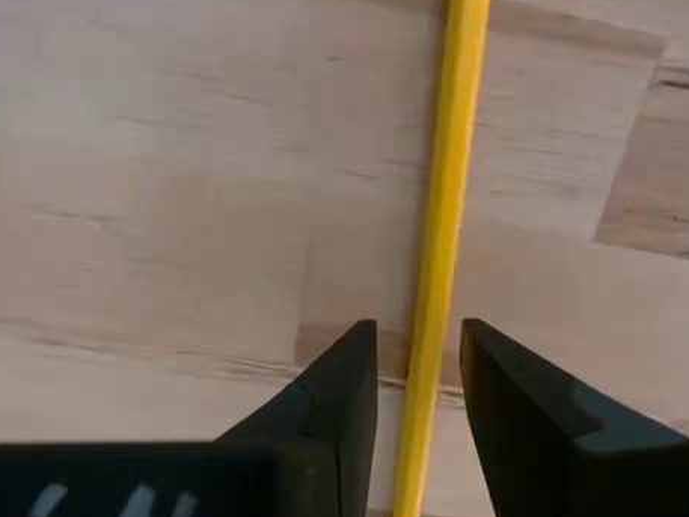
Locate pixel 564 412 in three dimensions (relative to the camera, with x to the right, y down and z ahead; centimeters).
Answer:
(3.0, 2.1, 6.4)

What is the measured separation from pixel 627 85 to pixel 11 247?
13.7 centimetres

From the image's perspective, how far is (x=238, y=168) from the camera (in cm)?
10.5

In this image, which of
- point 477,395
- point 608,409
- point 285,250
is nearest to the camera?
point 608,409

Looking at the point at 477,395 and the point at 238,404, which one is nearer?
the point at 477,395

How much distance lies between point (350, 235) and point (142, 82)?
52 millimetres

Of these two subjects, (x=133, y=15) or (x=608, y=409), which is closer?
(x=608, y=409)

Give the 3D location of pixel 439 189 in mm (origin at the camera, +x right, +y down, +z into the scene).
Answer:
(20, -15, 103)

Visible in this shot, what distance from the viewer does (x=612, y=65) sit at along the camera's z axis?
9.6 centimetres

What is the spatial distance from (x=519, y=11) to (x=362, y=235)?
0.181 feet

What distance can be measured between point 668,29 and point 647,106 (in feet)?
0.049

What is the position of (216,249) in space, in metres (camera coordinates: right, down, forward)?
(-0.028, -0.002, 0.112)

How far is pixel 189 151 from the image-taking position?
0.104 metres

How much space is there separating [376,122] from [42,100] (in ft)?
0.219

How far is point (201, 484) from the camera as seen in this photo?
0.036 meters

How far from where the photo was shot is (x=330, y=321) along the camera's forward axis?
0.118 meters

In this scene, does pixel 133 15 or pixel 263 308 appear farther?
pixel 263 308

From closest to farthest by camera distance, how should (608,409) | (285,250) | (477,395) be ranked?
(608,409) → (477,395) → (285,250)

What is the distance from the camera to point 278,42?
3.78 inches

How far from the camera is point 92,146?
104mm

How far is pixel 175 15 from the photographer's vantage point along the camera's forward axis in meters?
0.095

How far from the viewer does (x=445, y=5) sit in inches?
3.65

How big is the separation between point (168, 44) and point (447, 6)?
0.179ft
